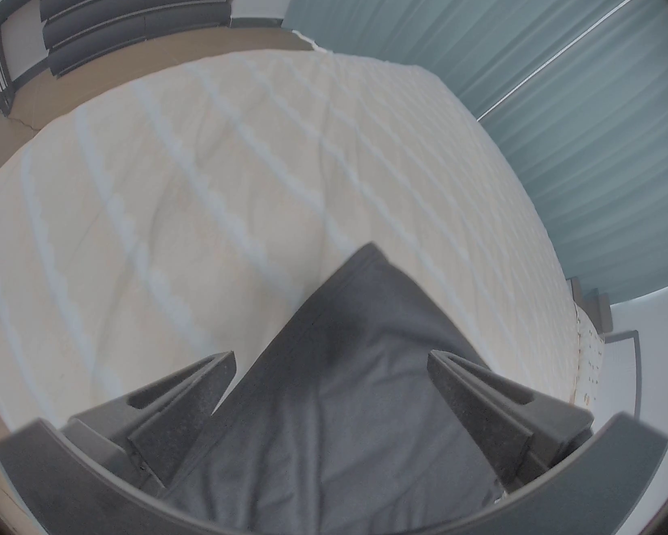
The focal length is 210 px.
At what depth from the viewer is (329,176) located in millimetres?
218

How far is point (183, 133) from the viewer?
0.154 meters

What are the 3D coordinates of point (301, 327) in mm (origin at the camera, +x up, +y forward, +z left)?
(-45, 155, 24)

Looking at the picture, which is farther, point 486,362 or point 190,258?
point 486,362

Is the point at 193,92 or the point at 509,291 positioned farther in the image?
the point at 509,291

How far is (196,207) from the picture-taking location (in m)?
0.150

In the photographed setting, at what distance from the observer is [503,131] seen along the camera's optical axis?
0.845m

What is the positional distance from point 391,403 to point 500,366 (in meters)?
0.253

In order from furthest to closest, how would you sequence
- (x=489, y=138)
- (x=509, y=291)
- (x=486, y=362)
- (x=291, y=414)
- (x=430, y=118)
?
(x=489, y=138)
(x=430, y=118)
(x=509, y=291)
(x=486, y=362)
(x=291, y=414)

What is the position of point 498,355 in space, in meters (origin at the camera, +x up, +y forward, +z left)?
(-0.149, 0.282, -0.271)

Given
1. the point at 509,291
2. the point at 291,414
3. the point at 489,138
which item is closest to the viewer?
the point at 291,414

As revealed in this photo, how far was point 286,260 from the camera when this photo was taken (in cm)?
17.3

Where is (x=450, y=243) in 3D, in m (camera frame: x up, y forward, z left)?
(0.033, 0.283, -0.170)

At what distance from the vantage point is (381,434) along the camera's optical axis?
0.158 m

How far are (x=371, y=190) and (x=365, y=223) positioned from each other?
0.051 metres

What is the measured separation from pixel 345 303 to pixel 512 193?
79.5 centimetres

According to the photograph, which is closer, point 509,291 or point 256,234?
point 256,234

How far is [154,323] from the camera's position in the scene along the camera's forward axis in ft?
0.386

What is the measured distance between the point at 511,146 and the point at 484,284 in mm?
1194

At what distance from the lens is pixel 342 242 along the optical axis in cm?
20.2

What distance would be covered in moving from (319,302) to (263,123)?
206 mm

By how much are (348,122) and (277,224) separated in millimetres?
206

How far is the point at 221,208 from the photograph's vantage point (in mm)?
160
